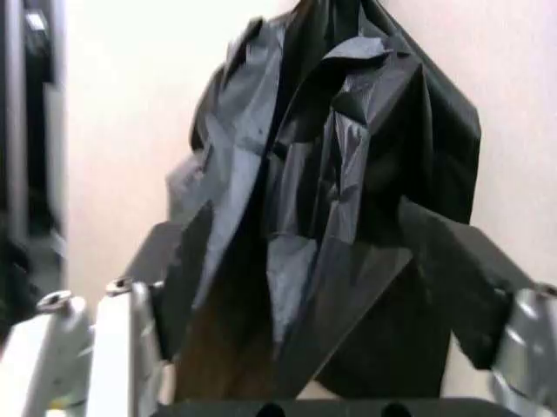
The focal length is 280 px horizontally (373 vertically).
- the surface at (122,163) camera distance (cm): 55
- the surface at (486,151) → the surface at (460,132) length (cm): 6
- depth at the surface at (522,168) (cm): 27
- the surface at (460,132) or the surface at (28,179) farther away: surface at (28,179)
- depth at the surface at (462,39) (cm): 29
